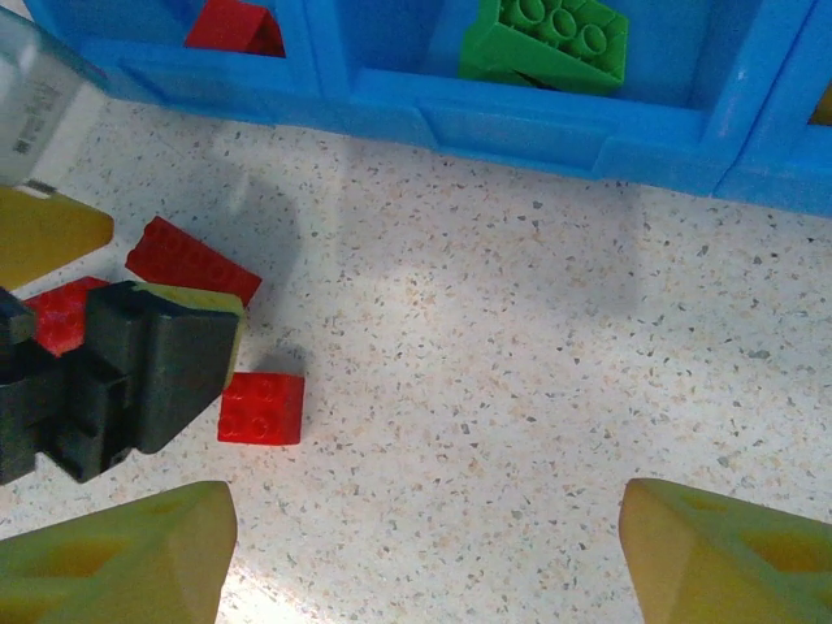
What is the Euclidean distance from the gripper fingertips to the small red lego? approximately 0.150 metres
